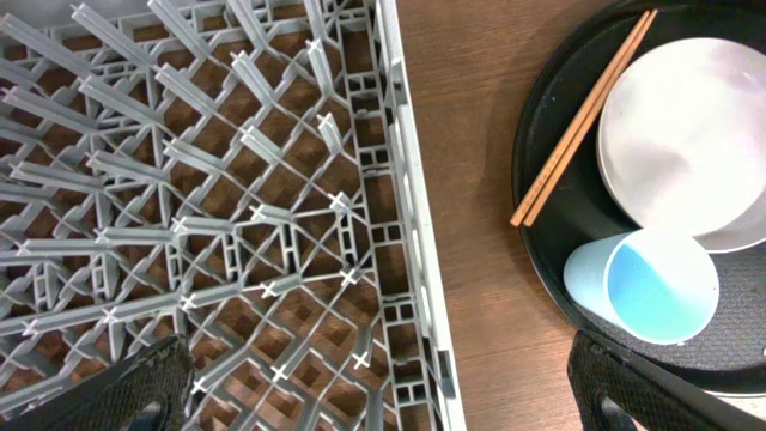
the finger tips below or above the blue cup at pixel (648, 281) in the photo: below
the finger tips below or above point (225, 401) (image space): above
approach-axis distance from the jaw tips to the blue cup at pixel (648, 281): 0.179 meters
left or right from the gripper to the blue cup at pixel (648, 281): right
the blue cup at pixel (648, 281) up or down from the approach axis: down
